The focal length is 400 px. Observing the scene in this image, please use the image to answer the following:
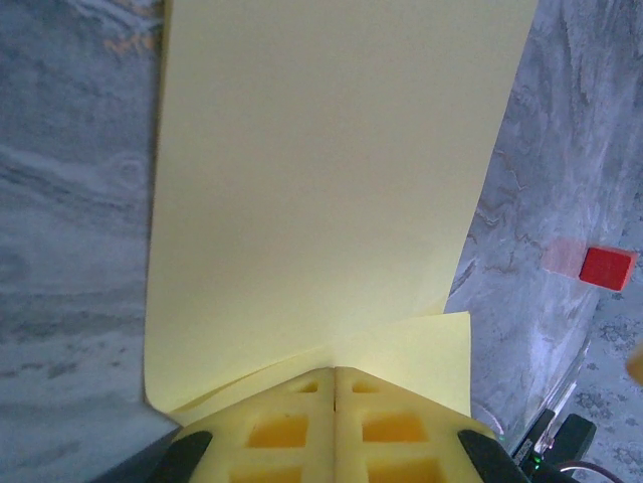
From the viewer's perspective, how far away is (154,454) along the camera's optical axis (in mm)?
63

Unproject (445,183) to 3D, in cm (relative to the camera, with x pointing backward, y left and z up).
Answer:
(-10.9, -3.3, 1.6)

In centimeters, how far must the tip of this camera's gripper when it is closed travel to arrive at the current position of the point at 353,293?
2.4

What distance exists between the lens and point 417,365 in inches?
4.90

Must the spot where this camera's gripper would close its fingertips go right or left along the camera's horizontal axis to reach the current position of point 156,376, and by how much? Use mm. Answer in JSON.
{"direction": "left", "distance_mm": 27}

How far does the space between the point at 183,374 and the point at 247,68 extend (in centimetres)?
4.8

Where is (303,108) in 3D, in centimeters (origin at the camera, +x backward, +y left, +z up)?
(-6.5, 0.4, 2.2)

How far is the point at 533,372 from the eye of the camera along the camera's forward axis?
0.30m

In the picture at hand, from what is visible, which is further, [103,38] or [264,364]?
[264,364]

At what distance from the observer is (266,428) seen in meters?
0.07

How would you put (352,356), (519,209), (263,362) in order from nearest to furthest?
(263,362), (352,356), (519,209)

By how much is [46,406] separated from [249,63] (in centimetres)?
5.2

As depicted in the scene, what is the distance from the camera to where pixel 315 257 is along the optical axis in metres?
0.08

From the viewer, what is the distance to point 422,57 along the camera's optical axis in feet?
0.28

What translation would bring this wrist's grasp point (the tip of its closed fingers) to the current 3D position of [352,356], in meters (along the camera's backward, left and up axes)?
(-0.005, -0.005, 0.007)

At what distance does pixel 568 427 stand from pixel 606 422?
0.263 ft

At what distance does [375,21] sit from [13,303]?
0.228 ft

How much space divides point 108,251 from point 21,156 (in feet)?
0.05

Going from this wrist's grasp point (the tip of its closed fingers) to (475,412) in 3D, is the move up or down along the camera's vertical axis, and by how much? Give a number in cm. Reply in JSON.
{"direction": "down", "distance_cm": 5.5}

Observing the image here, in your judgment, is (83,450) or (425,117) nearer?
(83,450)

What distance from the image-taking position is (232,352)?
6.9 centimetres

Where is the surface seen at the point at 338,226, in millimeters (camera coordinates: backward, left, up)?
(-80, -2, 3)

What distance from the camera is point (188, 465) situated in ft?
0.18

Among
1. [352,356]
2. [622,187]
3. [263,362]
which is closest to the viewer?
[263,362]

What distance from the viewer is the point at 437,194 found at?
10.7cm
